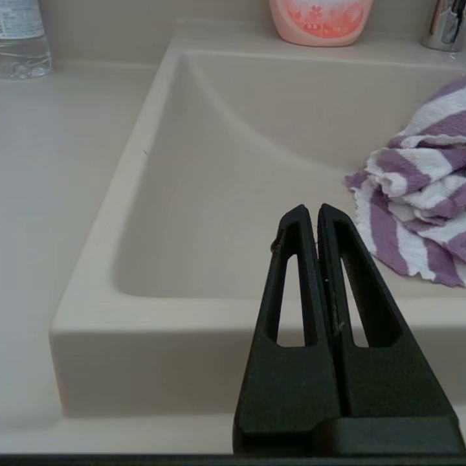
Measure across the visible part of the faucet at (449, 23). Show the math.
Real span: about 3.8 cm
Edge pixels: (431, 19), (465, 28)
Apparent span = sqrt((465 - 431)^2 + (28 - 19)^2) = 35 px
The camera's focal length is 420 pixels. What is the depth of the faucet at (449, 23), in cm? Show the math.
Depth = focal length * real span / apparent span = 420 * 3.8 / 35 = 45.6 cm
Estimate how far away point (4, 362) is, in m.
0.196
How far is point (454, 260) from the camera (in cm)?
34.1
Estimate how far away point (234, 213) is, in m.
0.334
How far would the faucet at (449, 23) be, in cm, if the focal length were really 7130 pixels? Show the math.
Depth = focal length * real span / apparent span = 7130 * 3.8 / 35 = 774.1 cm
